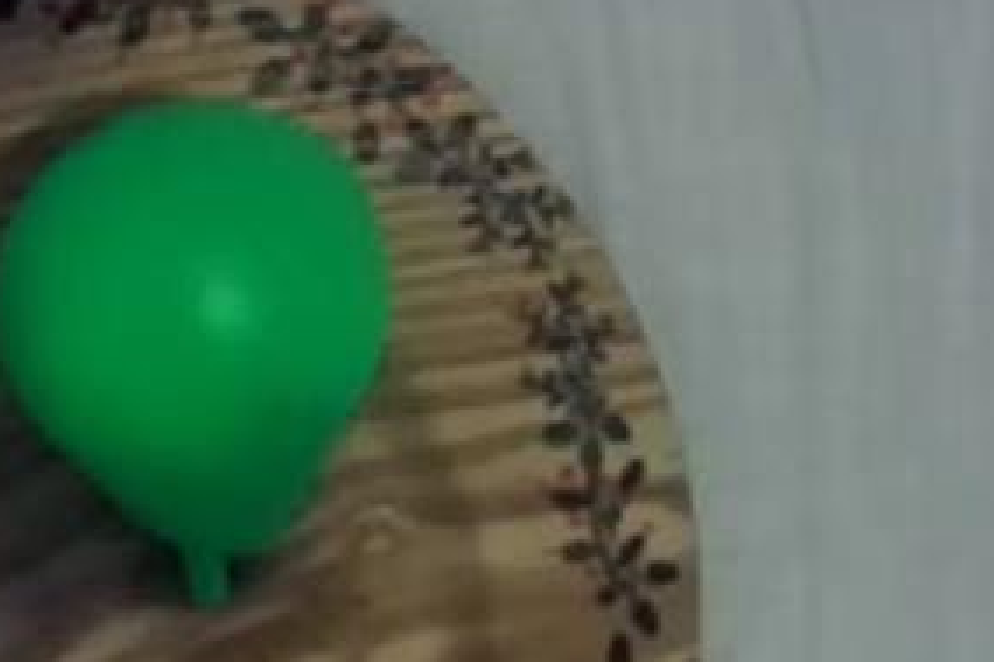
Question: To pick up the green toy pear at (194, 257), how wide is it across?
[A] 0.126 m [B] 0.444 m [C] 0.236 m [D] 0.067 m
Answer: D

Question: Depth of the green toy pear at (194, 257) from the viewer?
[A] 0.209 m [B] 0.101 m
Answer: A

